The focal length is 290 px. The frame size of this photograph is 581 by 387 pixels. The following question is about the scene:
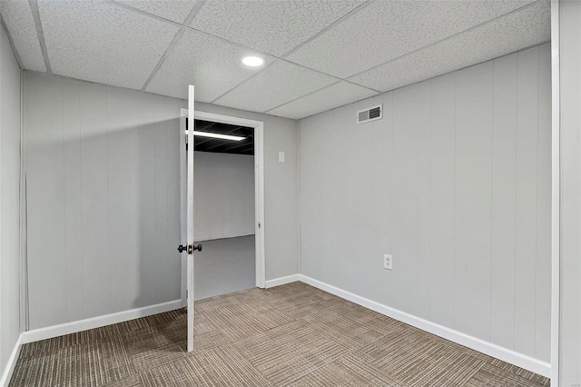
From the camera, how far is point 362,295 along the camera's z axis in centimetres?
342

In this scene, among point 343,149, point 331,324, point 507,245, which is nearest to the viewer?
point 507,245

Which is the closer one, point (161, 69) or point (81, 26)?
point (81, 26)

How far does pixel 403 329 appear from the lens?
9.21 feet

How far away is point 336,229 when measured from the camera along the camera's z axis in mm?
3777

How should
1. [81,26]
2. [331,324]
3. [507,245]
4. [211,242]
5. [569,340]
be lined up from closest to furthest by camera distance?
1. [569,340]
2. [81,26]
3. [507,245]
4. [331,324]
5. [211,242]

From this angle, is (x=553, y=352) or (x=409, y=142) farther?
(x=409, y=142)

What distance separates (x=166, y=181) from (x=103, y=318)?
1.51 meters

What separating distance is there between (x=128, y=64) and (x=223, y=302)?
8.82 feet

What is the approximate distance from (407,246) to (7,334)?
3332mm

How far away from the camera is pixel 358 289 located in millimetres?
3482

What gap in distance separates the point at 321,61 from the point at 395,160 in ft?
4.32

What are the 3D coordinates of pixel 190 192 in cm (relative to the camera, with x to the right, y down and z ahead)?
(-83, -1, 242)

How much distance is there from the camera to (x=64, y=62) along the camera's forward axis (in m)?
2.38

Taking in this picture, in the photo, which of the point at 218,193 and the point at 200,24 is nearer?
the point at 200,24

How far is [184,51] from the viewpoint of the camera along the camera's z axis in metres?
2.19

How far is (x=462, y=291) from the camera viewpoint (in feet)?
8.29

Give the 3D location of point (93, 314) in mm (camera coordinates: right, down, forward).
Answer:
(-1938, 1195, 2877)

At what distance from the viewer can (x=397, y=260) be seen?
305 centimetres

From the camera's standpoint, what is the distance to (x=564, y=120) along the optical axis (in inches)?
60.7

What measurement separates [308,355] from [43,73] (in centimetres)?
338

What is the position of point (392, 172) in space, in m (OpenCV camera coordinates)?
(1.08, -0.23, 3.09)

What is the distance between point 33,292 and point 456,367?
359 centimetres
